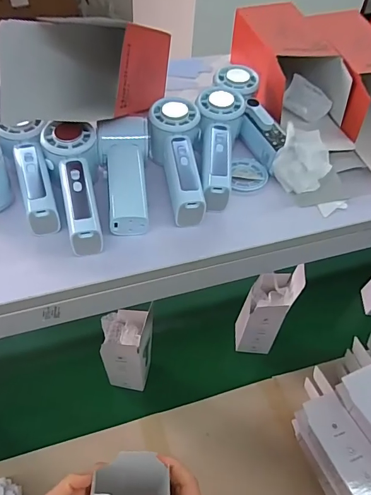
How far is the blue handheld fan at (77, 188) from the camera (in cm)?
40.3
